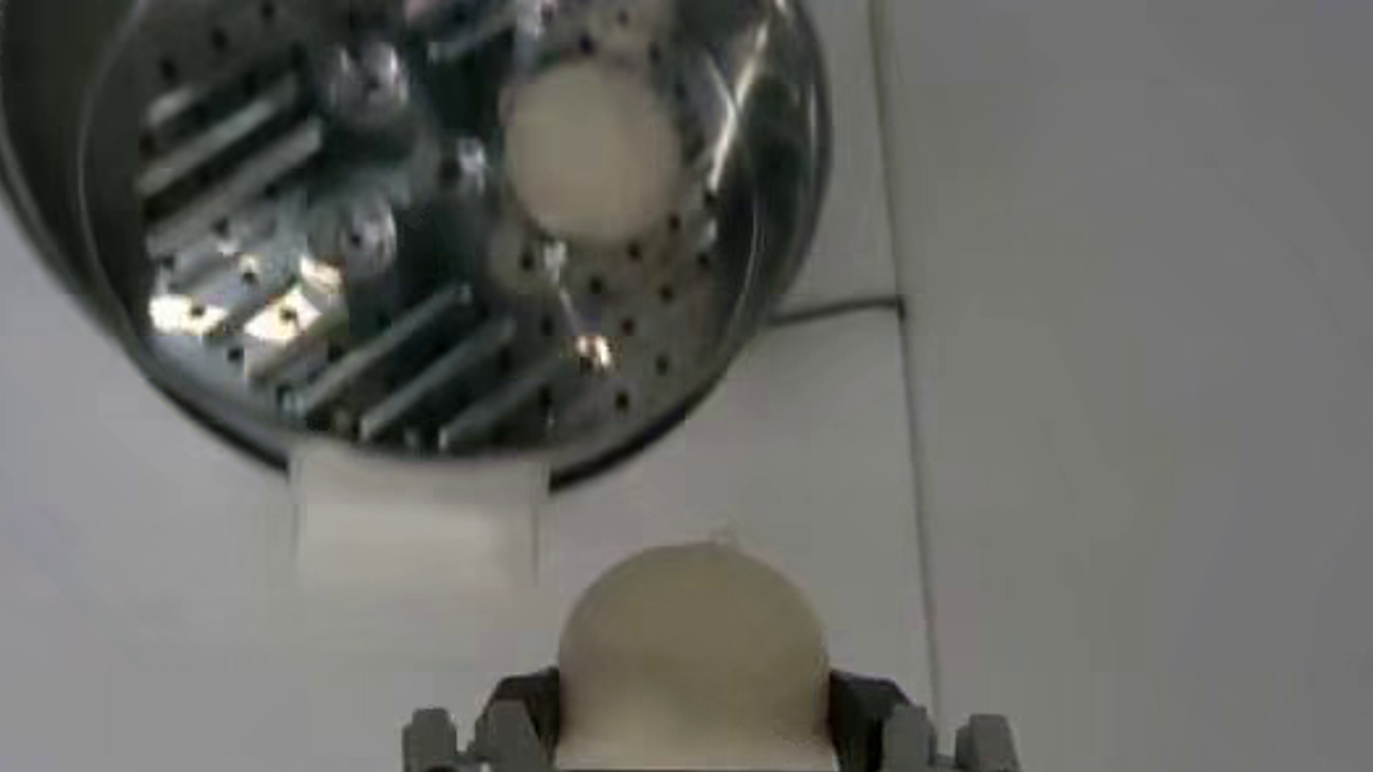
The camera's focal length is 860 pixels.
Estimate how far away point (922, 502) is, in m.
0.547
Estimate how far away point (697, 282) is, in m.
0.388
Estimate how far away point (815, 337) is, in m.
0.560
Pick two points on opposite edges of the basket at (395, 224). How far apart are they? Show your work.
True span ≈ 26.0 cm
Edges: (30, 242), (812, 242)
Span in pixels = 812 - 30 = 782 px
